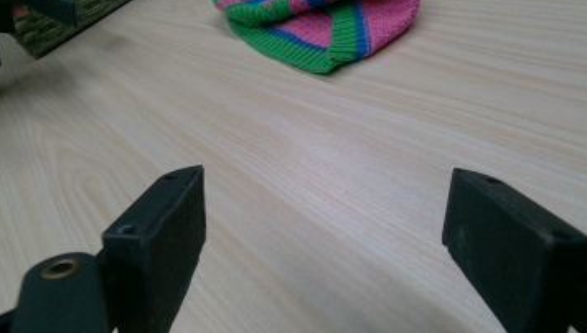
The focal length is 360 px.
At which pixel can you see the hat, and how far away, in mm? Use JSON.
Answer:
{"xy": [324, 9], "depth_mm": 261}

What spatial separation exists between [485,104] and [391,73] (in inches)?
2.16

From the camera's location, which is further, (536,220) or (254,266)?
(254,266)

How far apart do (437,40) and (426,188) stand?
108mm

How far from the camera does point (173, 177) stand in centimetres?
9.1

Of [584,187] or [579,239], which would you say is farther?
[584,187]

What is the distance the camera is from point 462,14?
0.728 feet

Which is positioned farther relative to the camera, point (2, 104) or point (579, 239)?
point (2, 104)

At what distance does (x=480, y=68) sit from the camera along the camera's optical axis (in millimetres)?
187

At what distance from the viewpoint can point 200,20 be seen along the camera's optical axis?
1.088 ft

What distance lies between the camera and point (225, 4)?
0.281 m

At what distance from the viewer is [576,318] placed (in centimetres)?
6.4

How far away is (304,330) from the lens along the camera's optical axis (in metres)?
0.130

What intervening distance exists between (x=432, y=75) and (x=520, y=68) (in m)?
0.041

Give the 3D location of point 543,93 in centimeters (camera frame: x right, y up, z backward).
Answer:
(11.6, 3.4, -16.5)

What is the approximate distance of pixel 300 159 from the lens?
0.183 meters

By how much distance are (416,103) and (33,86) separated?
1.194 ft

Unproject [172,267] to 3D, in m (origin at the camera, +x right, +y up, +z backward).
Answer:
(-0.025, -0.021, -0.074)
